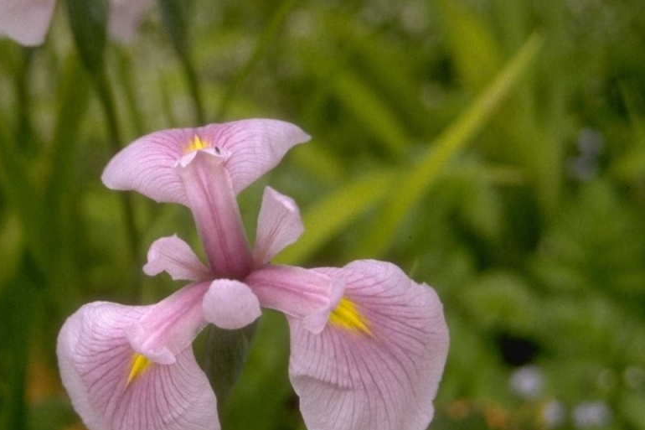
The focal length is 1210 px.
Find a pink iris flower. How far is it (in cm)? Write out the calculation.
Location: (322, 307)
Endpoints: (90, 303), (436, 391)
Size in the image = √((436 − 90)² + (391 − 303)²) = 357 px
Actual size ≈ 10.9 cm
Depth = focal length × actual size ÷ size in the image = 1210 × 10.9 ÷ 357 = 36.9 cm
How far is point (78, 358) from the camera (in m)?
0.362
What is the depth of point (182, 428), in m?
0.363
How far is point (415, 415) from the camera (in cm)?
36.9
